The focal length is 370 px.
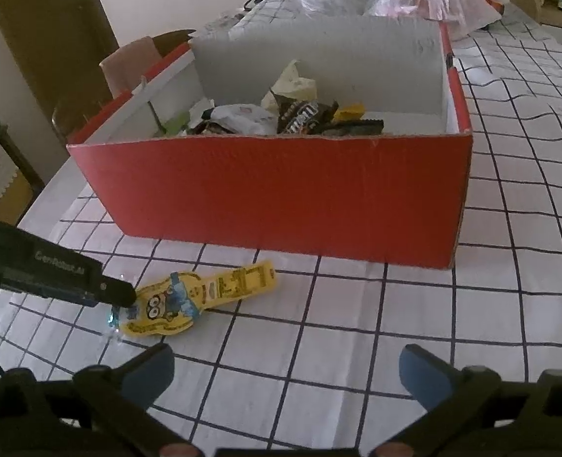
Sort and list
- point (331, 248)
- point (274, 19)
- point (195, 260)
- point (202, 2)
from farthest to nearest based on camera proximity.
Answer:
point (202, 2) > point (274, 19) > point (195, 260) > point (331, 248)

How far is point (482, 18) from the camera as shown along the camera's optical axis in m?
0.440

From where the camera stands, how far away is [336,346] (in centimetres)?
21.1

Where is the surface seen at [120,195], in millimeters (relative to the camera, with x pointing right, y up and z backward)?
(-127, 28, -272)

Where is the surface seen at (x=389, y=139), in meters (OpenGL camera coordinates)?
(0.050, 0.042, -0.162)

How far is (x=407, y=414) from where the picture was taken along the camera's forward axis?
0.172m

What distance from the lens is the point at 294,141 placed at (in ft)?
0.588

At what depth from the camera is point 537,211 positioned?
0.243 metres

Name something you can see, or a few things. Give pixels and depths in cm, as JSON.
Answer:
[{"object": "yellow cartoon sachet", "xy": [197, 300], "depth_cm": 24.3}, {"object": "red cardboard box", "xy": [286, 192], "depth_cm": 21.4}]

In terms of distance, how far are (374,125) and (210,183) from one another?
0.442ft

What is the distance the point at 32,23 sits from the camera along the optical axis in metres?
1.601

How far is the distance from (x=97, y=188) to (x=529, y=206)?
0.355m

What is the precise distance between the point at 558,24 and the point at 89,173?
0.888 m

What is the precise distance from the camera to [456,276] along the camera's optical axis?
0.224 meters

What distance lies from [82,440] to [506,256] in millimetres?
262

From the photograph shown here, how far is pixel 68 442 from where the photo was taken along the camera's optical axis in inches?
1.95

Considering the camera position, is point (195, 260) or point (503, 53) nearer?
point (195, 260)

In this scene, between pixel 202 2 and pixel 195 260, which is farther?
pixel 202 2
